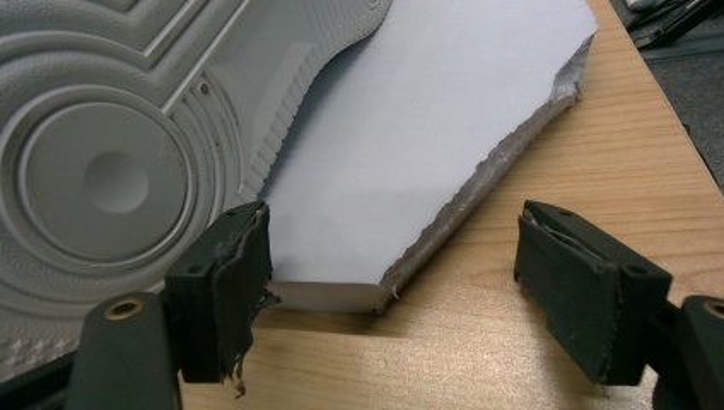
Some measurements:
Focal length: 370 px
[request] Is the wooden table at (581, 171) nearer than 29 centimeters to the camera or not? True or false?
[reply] True.
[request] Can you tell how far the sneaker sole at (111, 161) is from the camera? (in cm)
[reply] Approximately 7.9 centimeters.
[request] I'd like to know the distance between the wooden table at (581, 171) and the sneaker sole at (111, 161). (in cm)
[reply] Approximately 13.5 centimeters.
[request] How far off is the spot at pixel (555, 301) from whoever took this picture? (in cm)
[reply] Its depth is about 7.5 centimeters.
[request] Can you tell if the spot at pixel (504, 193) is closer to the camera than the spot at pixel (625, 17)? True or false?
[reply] True.
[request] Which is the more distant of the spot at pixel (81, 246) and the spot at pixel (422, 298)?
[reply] The spot at pixel (422, 298), I'd say.
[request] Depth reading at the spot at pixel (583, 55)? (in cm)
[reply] 13.5 centimeters.
